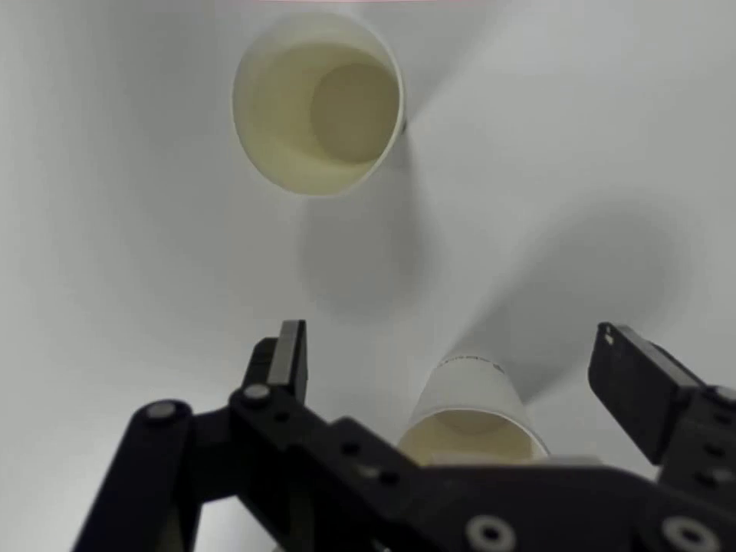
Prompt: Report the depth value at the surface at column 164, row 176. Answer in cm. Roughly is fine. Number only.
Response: 34

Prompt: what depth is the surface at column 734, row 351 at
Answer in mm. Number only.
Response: 302

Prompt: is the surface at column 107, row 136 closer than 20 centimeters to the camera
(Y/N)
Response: N

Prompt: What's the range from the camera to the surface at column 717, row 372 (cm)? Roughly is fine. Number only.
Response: 31

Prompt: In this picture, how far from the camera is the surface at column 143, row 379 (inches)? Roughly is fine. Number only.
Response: 15

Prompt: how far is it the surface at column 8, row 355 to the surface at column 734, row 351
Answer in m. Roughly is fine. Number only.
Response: 0.50

